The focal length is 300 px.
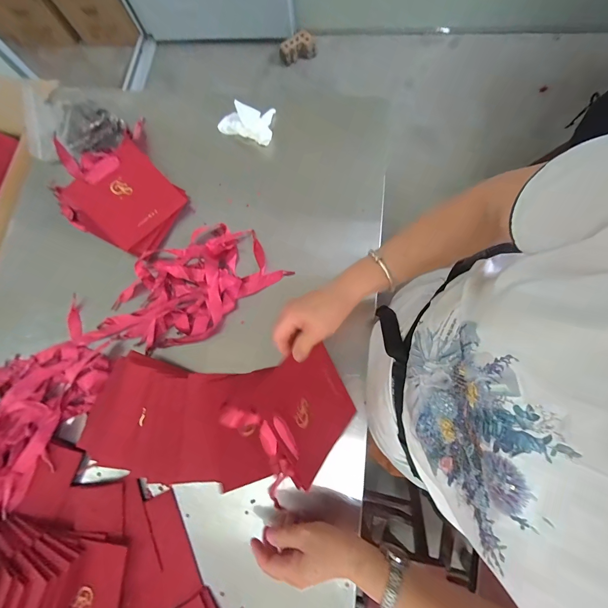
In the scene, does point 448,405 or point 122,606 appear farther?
point 122,606

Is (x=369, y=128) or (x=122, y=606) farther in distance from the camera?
(x=369, y=128)

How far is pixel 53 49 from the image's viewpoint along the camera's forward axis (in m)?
1.726

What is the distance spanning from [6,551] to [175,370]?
1.055 feet

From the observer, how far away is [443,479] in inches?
10.49

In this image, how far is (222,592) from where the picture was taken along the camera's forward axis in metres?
0.419

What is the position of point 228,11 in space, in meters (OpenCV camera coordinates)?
(-0.428, -1.649, 1.685)

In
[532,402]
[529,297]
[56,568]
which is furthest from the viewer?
[56,568]

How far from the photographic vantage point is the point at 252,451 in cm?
41.1

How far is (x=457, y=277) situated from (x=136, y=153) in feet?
1.879

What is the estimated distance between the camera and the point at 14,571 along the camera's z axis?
1.301 ft

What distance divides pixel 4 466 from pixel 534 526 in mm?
647

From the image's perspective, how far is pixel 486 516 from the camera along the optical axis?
21.7 cm

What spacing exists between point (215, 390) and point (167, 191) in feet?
1.205

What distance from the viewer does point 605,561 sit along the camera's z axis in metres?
0.160

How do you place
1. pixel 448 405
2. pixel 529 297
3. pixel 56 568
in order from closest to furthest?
pixel 529 297 → pixel 448 405 → pixel 56 568

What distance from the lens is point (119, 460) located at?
1.353 feet

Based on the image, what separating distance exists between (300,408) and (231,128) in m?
0.522

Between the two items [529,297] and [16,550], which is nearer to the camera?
[529,297]

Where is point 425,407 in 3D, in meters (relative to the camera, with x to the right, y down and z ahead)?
(0.123, 0.105, 0.303)

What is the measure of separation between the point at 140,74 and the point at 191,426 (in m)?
2.262

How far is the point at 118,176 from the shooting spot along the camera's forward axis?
522mm

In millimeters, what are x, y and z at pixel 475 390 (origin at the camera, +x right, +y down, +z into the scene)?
(132, 67, 229)
